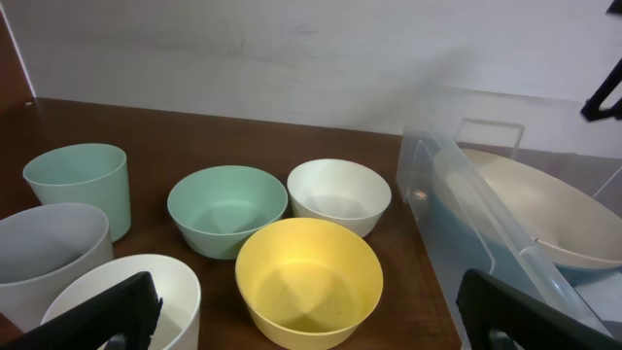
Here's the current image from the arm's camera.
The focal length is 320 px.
If this photo were cropped to just its right half, would most of the mint cup near [76, 174] survive the crop?
[A] no
[B] yes
-> [A]
To slide the mint cup near [76, 174] toward the centre of the photo, which side of it should you push on, right or left?
[A] right
[B] left
-> [B]
